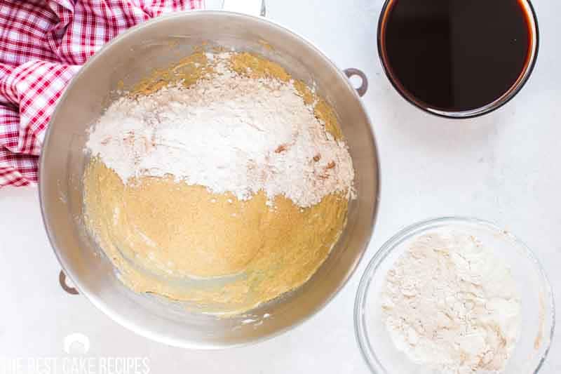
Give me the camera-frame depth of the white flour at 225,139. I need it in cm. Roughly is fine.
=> around 61 centimeters
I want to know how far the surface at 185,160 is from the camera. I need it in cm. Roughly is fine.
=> around 62 centimeters
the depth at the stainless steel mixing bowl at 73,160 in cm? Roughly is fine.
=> around 60 centimeters
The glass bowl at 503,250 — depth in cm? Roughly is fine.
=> around 65 centimeters
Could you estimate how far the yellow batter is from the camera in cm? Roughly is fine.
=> around 63 centimeters
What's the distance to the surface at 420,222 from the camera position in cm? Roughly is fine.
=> around 64 centimeters
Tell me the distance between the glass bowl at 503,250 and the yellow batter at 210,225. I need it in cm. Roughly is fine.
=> around 23 centimeters
